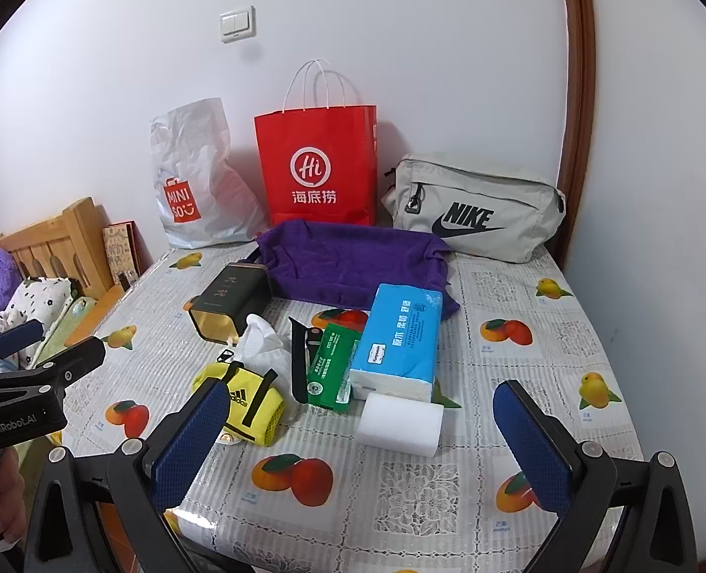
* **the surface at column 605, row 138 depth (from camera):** 0.455m
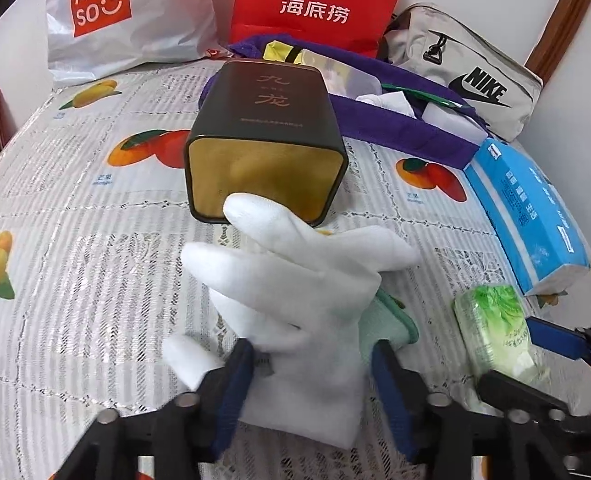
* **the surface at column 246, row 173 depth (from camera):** 0.137m
